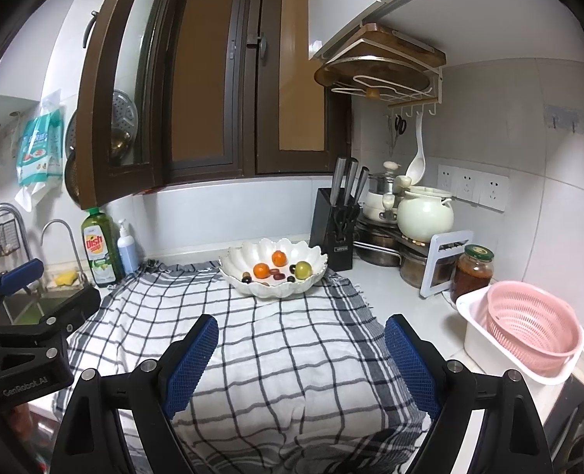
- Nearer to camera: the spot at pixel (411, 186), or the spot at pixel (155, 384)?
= spot at pixel (155, 384)
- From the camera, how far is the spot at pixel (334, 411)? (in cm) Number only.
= 26.5
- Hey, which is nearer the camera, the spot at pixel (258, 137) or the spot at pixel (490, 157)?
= spot at pixel (490, 157)
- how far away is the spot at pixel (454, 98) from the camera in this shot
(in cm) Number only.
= 50.0
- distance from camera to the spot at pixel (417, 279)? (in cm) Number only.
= 57.2
